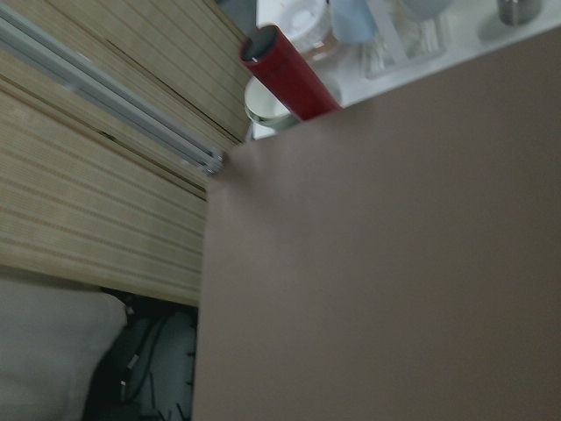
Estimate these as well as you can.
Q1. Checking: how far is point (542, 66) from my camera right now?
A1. 42.0 centimetres

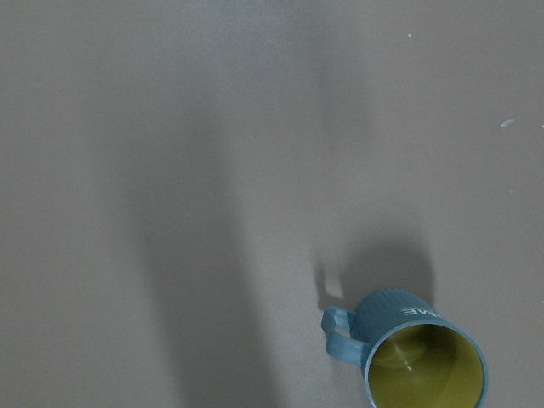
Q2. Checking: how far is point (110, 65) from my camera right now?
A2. 36.3 centimetres

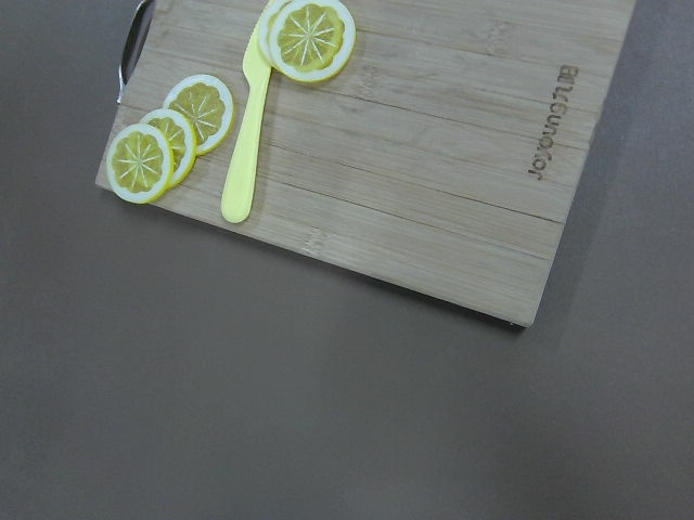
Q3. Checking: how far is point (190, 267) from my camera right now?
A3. 37.0 centimetres

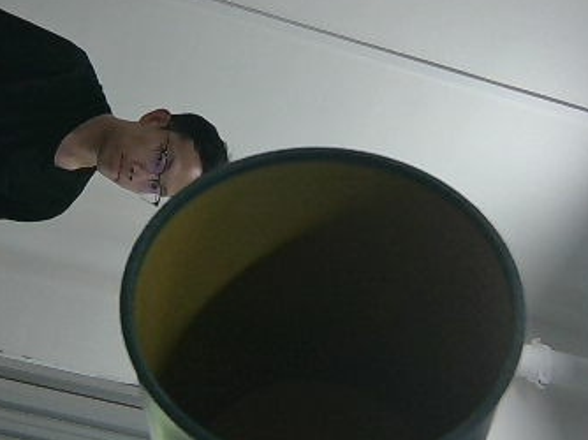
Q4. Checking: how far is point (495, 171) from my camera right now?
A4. 286.3 centimetres

